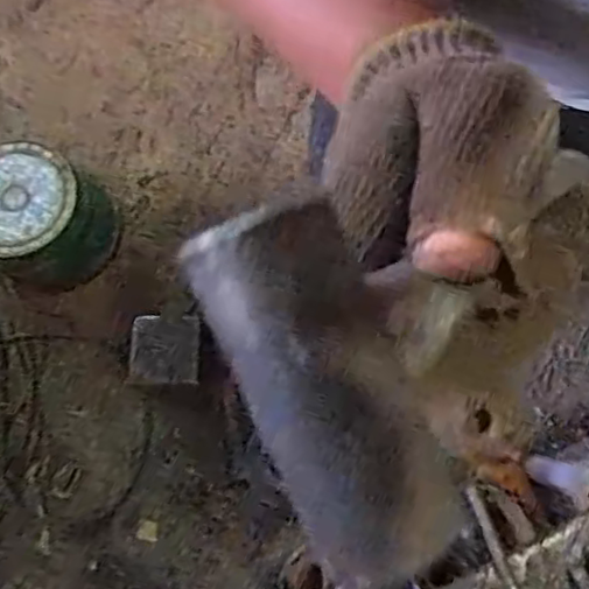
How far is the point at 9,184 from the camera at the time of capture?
1.09 meters

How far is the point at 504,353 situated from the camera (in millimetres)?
206

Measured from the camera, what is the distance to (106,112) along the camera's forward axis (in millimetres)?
1298

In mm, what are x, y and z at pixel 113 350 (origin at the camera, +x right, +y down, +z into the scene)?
(-274, 81, 1229)

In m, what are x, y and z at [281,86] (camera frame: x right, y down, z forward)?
(-0.021, -0.357, 1.282)

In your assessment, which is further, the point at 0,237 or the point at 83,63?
the point at 83,63

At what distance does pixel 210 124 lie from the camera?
1.28 m

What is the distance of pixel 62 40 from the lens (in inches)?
52.29

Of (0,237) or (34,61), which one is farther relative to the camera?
(34,61)

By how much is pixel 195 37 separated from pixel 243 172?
0.26 meters

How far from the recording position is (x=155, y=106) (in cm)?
129.4

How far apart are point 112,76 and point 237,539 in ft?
2.55

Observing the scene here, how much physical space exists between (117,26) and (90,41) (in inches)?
2.09

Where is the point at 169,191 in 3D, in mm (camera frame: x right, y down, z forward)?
(-199, -170, 1252)

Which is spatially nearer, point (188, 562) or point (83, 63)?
point (188, 562)

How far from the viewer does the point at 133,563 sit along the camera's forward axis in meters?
1.18

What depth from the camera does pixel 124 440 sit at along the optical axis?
1221 mm

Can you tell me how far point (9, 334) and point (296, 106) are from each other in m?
0.57

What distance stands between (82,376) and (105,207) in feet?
0.86

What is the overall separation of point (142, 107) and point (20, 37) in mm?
250

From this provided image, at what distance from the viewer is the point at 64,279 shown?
3.962ft
